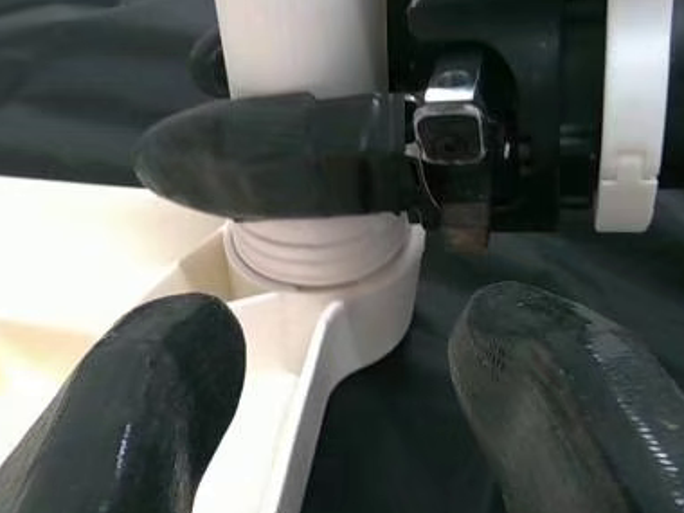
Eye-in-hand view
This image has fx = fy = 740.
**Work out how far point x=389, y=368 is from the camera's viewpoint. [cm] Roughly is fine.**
Around 23 cm.

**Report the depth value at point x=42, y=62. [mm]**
It's about 364 mm away.

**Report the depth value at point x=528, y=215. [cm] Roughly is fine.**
It's roughly 16 cm from the lens.

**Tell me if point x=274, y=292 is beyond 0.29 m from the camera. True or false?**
false

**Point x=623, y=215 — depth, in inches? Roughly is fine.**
The camera is 6 in from point x=623, y=215.

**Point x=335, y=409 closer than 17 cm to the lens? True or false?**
false

